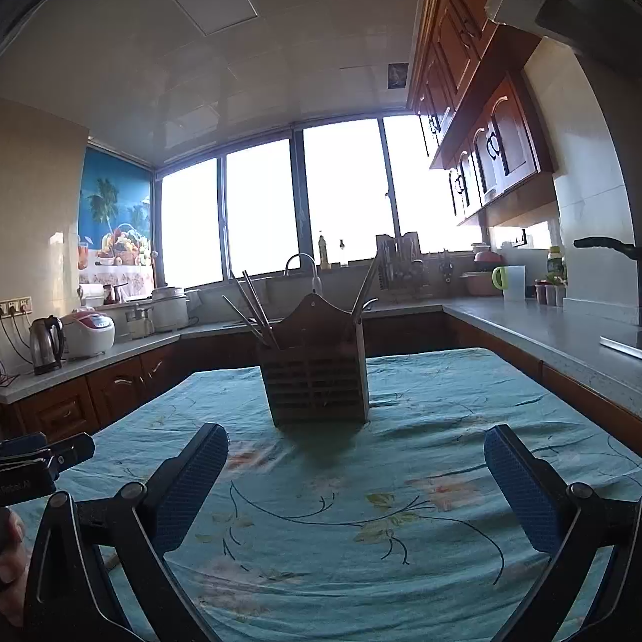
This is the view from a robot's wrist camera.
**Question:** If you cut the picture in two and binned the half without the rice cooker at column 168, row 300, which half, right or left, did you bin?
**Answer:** right

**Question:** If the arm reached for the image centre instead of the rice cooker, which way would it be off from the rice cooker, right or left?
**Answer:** right

